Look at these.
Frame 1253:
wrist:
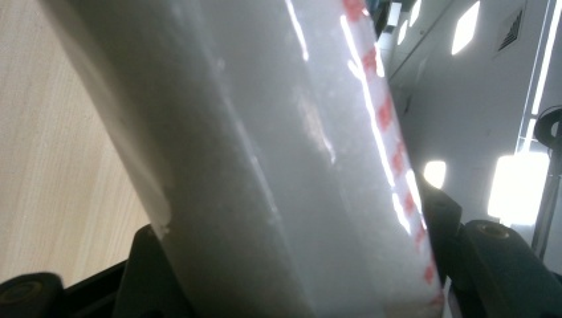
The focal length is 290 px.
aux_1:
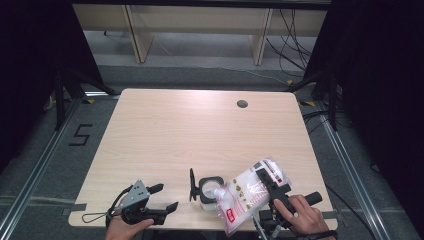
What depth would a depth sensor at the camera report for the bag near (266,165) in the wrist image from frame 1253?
53 mm

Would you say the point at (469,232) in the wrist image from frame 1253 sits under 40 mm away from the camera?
nope

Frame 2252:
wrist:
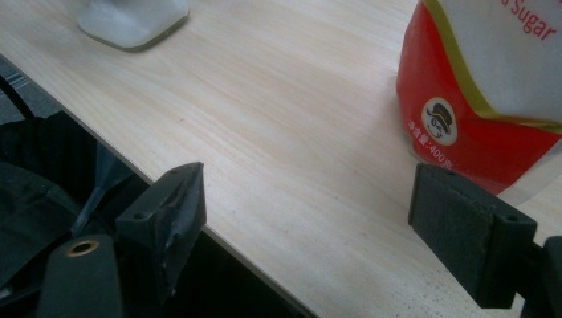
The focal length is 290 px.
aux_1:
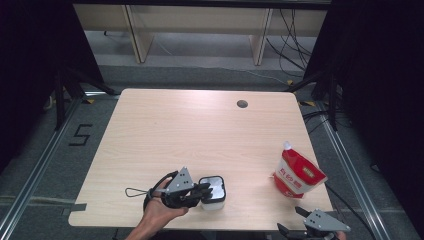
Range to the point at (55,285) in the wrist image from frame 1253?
66 mm

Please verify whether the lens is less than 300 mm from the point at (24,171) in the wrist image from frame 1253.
yep

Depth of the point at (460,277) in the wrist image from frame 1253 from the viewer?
70 mm

